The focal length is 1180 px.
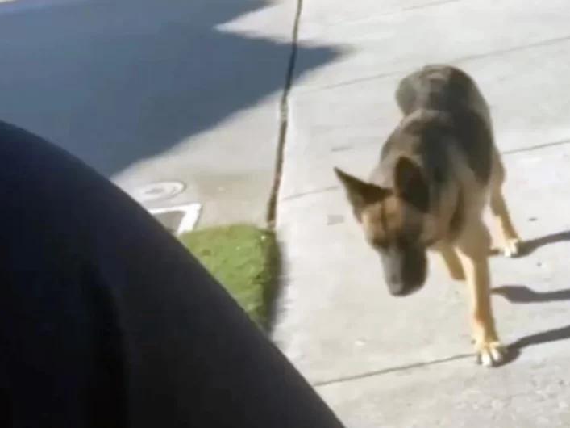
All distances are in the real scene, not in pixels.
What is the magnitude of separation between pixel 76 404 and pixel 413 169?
2.91 metres

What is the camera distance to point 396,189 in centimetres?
385

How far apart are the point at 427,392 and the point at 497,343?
1.03 feet

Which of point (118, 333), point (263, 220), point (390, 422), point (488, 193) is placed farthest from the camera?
point (263, 220)

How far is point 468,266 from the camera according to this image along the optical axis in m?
4.22

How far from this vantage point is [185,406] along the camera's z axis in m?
1.08

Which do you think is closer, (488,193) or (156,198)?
(488,193)

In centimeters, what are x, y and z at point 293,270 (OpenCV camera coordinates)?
(4, 25, 511)

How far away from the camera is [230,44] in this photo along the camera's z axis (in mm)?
9999

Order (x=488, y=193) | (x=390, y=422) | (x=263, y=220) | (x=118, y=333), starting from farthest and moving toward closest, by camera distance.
(x=263, y=220), (x=488, y=193), (x=390, y=422), (x=118, y=333)

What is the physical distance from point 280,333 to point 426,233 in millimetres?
878

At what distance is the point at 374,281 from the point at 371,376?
768mm

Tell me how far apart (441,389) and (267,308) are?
973mm

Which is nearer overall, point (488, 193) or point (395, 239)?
point (395, 239)

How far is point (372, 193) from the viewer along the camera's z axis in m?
3.89

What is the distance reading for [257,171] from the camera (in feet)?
21.4

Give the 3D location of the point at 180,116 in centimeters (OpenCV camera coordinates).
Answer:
(-71, -66, 801)

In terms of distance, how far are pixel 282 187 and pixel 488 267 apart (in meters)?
2.00

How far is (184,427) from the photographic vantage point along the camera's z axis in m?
1.08

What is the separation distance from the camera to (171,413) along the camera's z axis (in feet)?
3.50

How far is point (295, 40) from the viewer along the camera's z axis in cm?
966

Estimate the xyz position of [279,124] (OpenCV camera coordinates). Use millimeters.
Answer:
(-35, -550, 7305)
